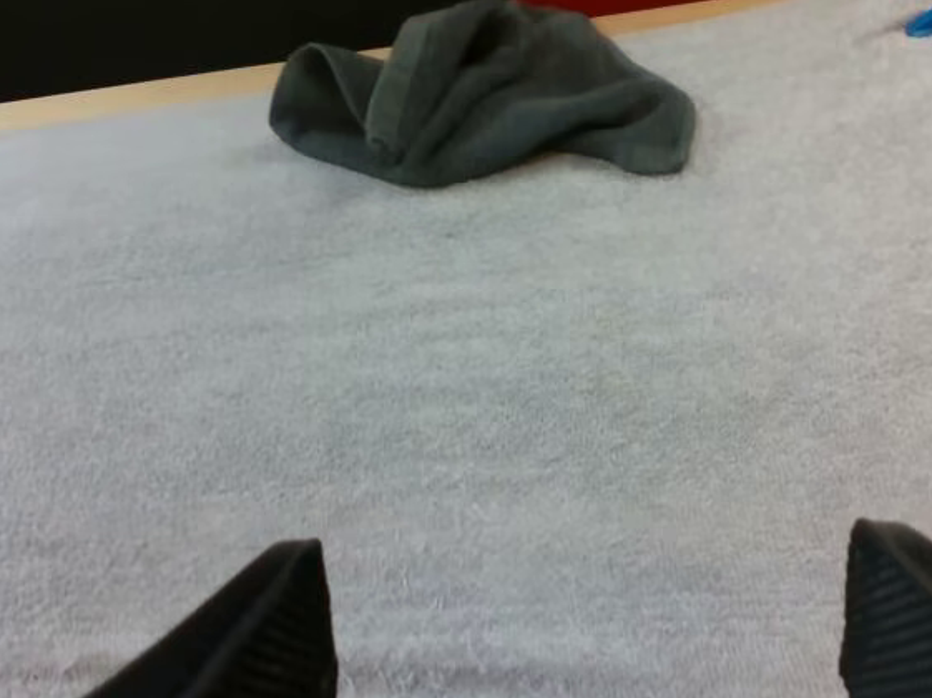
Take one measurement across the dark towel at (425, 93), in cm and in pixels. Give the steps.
True size ≈ 23.4 cm
Opposite edges: (274, 102), (663, 81)
Size in pixels = √((663 − 274)² + (102 − 81)²) = 390 px
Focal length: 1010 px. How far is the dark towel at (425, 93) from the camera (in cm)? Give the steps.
Depth = focal length × true size ÷ size in pixels = 1010 × 23.4 ÷ 390 = 60.6 cm
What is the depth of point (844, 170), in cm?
51.4
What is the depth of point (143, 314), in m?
0.546
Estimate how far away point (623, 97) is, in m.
0.567
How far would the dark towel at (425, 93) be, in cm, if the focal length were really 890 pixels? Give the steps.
Depth = focal length × true size ÷ size in pixels = 890 × 23.4 ÷ 390 = 53.4 cm
